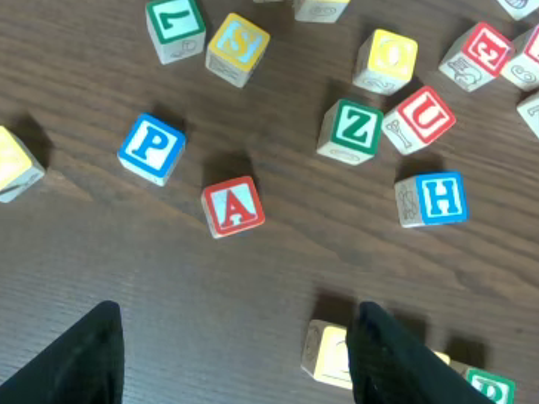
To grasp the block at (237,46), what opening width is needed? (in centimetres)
3.1 cm
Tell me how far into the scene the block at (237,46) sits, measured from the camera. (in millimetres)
297 mm
